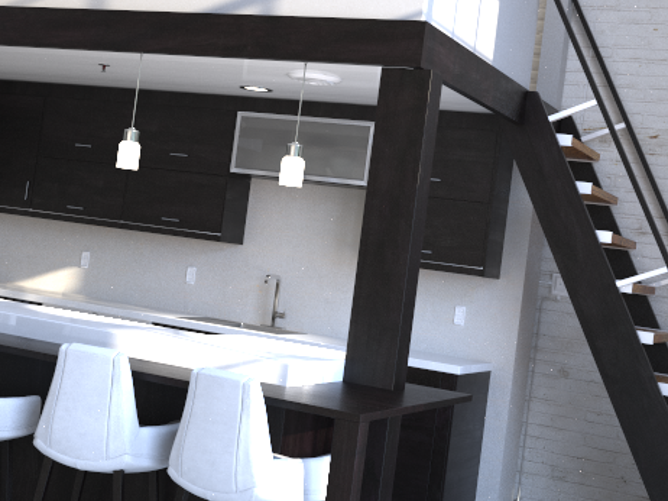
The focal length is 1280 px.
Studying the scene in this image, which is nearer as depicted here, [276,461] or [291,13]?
[276,461]

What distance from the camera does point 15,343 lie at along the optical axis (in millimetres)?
5017

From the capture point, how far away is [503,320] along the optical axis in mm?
7577

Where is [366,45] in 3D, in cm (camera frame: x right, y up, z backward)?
(14, 86, -544)

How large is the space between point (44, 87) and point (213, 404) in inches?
181

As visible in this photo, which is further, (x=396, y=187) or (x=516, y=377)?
(x=516, y=377)

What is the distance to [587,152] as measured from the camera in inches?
291

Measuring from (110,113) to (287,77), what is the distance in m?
1.88

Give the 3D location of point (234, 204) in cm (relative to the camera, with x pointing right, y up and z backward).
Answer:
(-62, 29, -803)

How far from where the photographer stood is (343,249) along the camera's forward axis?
26.1 ft

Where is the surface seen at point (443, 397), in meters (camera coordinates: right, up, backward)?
(0.43, -0.59, -5.34)

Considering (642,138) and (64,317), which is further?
(642,138)

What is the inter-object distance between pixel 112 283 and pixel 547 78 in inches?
122

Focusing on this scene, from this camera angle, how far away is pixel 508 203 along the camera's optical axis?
7.59 metres

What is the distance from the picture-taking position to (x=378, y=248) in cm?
540

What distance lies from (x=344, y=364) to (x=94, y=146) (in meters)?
3.46

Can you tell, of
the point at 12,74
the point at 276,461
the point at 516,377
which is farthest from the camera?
the point at 12,74

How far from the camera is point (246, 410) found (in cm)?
436

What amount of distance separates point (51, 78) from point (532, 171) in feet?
10.5

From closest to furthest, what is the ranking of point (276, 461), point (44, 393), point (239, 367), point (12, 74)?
point (276, 461)
point (239, 367)
point (44, 393)
point (12, 74)

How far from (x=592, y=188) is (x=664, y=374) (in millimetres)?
1270

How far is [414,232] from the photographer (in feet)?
17.6

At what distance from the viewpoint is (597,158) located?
7.68 metres
